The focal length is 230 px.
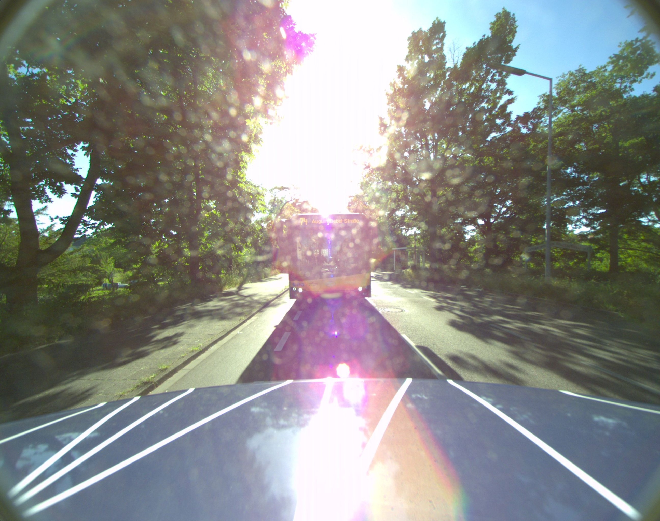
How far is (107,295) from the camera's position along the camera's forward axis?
22.0 ft

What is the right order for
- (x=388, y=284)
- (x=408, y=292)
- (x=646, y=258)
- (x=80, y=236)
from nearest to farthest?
(x=80, y=236) → (x=408, y=292) → (x=388, y=284) → (x=646, y=258)

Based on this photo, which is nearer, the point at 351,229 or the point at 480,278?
the point at 351,229

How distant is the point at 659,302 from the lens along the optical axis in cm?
565

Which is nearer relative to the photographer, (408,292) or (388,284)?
(408,292)

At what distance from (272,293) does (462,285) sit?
32.3 ft

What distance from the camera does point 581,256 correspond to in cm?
1921

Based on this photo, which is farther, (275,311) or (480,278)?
(480,278)

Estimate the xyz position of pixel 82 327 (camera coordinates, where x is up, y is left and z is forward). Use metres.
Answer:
(-1.35, 5.22, 4.87)

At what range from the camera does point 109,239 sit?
8672 millimetres

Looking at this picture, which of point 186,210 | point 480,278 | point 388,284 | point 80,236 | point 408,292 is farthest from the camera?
point 388,284

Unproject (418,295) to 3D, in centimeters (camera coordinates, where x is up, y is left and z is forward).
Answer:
(-146, -384, 1025)

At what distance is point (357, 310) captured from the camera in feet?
24.1

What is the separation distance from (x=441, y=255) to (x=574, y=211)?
65.8ft

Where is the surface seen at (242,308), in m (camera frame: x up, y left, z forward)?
(-1.50, 2.92, 7.63)

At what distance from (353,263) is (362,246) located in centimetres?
98

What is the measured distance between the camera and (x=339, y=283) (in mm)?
6537

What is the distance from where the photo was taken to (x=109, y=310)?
5772 mm

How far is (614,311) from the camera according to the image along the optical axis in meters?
5.84

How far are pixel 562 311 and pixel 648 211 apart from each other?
10662 millimetres

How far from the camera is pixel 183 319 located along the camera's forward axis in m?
6.26

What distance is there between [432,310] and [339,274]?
326cm

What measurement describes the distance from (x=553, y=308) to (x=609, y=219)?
6.37 meters
